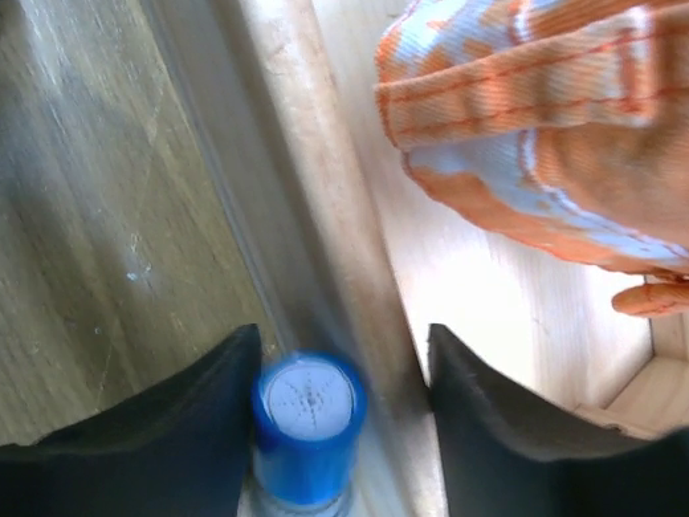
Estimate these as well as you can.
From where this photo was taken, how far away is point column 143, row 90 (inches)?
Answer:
It's 5.5 in away.
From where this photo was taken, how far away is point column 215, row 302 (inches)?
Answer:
That's 6.2 in.
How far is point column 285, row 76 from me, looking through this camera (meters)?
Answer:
Roughly 0.094 m from the viewpoint.
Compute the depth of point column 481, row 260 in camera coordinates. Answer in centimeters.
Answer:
It's about 21.5 cm away.
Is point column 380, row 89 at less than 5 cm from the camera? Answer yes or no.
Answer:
No
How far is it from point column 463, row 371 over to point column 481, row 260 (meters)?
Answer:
approx 0.120 m
